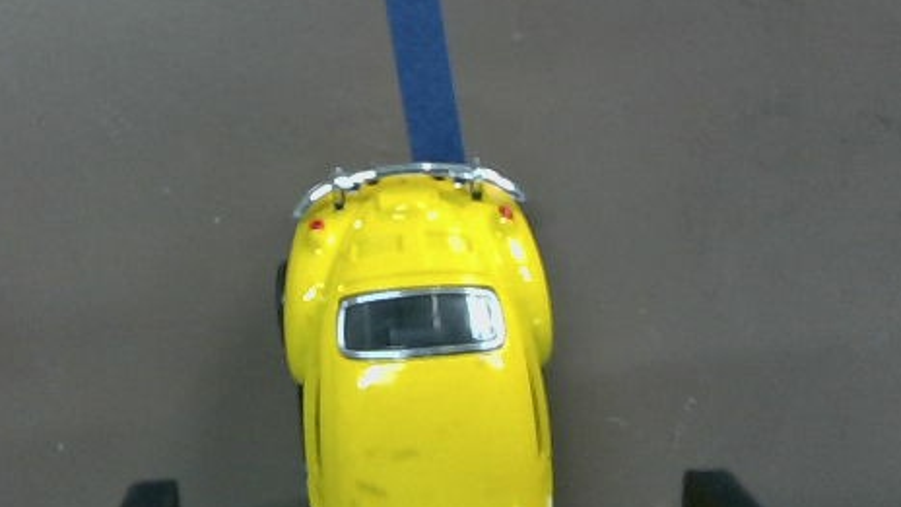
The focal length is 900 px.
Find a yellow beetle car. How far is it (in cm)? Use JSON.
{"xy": [418, 327], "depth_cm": 14.1}
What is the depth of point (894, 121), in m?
0.169
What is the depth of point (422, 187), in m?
0.157
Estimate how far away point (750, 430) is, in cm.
17.5
